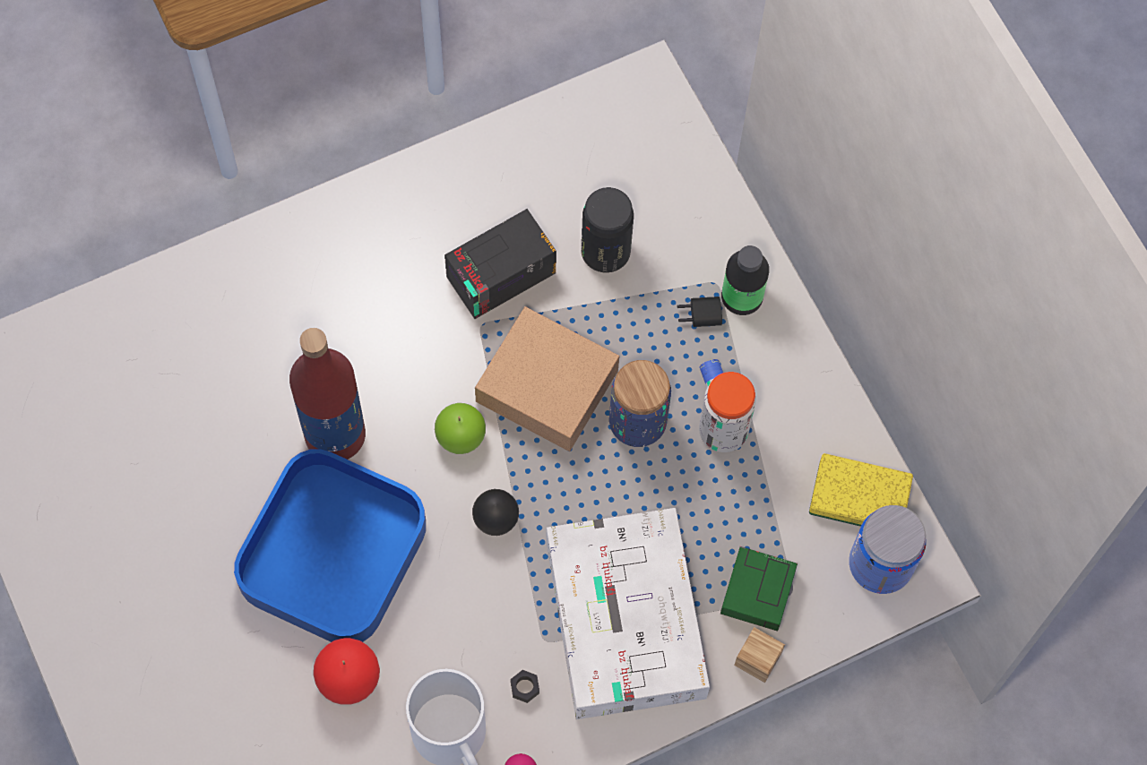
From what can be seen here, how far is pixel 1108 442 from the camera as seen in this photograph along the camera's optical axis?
2.639 m

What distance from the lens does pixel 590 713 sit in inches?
106.29

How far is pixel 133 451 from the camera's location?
2.833m

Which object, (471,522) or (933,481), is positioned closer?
(471,522)

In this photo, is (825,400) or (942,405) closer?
(825,400)

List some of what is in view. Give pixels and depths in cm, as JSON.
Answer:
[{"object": "bottle", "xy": [745, 281], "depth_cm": 282.8}]

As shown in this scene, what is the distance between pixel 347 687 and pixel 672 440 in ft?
1.676

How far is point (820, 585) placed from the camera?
278.3 cm

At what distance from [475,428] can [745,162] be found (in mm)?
909

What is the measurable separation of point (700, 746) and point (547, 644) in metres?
0.840

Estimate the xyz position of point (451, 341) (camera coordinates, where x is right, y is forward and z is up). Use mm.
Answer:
(-154, 2893, 51)

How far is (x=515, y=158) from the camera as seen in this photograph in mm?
2989

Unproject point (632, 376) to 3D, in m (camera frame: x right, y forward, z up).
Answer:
(0.070, 2.745, 0.007)

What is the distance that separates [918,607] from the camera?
277.5 cm

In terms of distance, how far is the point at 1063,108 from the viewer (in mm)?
3938

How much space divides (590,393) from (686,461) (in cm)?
14.8

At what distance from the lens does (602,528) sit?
2.743 meters
